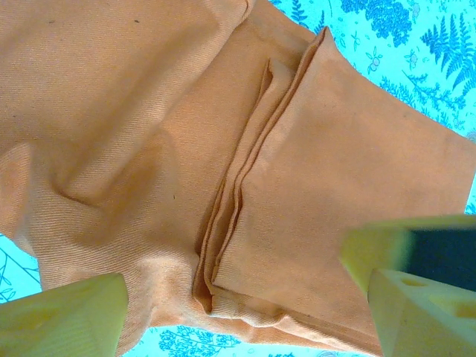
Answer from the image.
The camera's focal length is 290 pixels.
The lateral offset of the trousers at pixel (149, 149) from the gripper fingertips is 7 cm left.
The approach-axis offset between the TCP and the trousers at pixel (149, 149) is 13 cm.
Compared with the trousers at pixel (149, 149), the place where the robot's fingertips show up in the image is lower.
